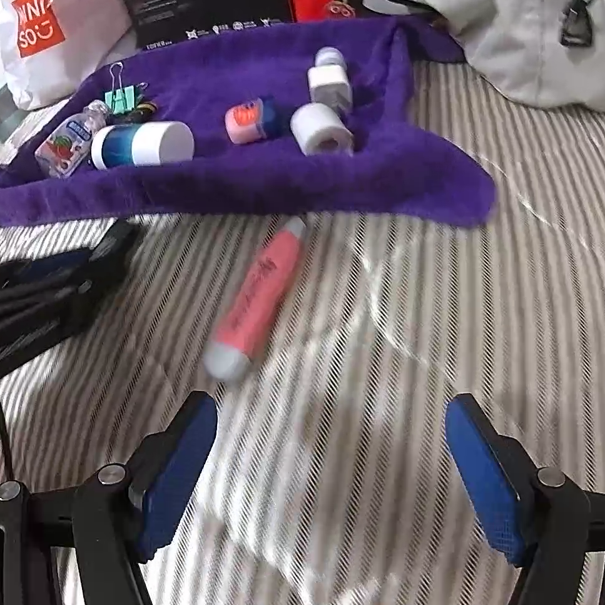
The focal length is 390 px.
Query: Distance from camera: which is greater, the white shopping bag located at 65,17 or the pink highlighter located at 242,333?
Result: white shopping bag
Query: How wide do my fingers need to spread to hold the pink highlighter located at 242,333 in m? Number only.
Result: 0.019
